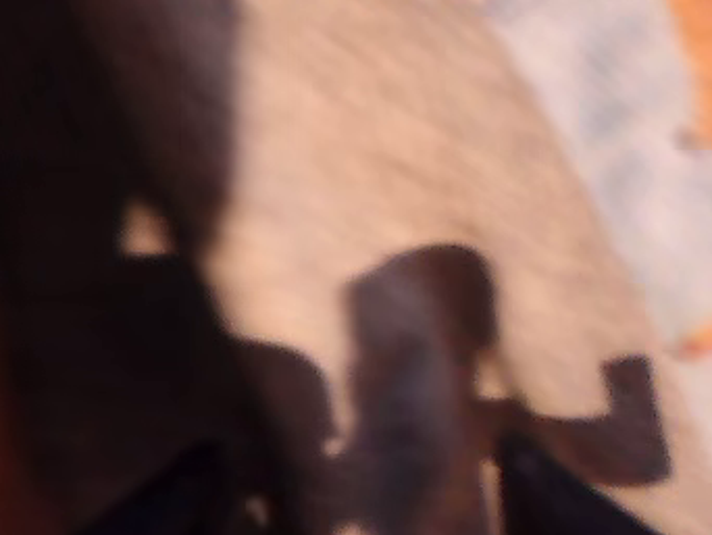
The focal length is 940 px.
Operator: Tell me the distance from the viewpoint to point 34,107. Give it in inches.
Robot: 5
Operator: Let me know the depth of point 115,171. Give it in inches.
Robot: 5
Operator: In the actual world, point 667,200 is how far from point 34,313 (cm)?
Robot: 11
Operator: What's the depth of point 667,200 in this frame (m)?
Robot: 0.17
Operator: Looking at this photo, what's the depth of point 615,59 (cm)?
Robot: 17
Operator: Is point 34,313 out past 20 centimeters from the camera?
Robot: No.
